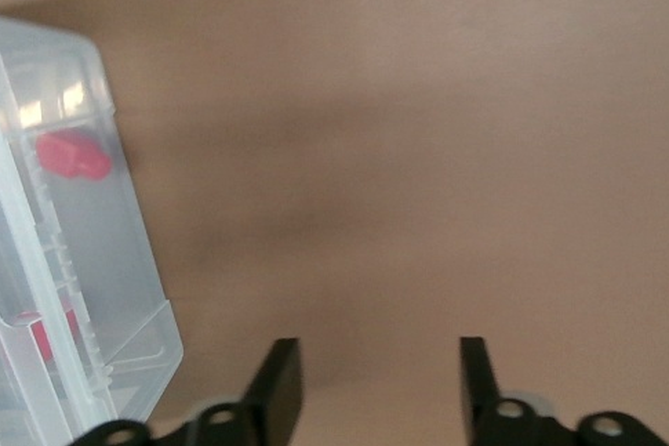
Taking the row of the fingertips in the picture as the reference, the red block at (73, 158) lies above it.
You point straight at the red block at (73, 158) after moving 0.276 m to the left and 0.036 m up.
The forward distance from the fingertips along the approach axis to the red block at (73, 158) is 0.295 m.
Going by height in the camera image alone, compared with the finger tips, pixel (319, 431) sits lower.
